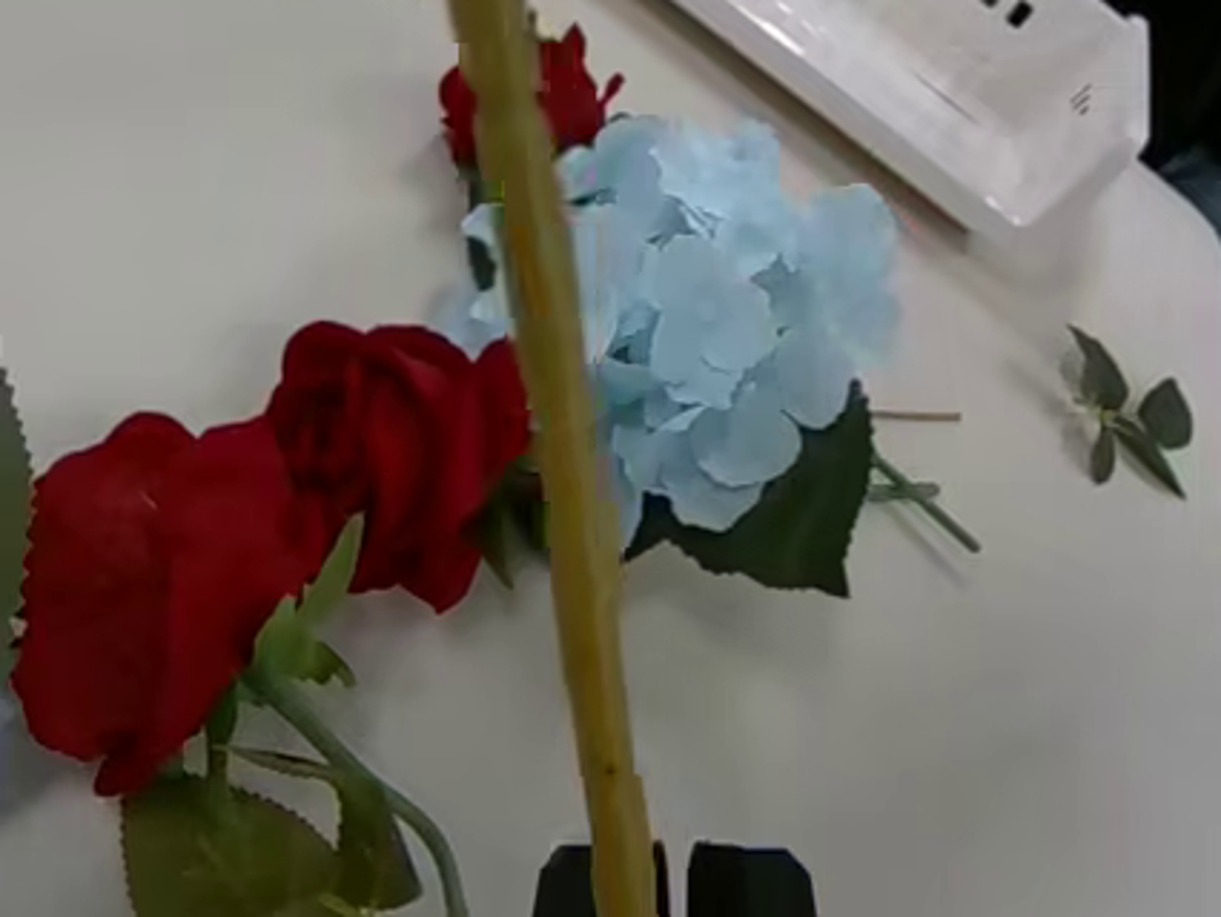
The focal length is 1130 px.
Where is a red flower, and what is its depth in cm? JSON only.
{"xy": [417, 437], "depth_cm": 31.2}
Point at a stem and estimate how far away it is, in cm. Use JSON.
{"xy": [288, 703], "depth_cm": 26.6}
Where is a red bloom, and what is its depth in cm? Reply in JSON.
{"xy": [571, 104], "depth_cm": 48.5}
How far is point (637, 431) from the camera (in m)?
0.358
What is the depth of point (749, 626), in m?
0.414
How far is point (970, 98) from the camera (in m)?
0.866
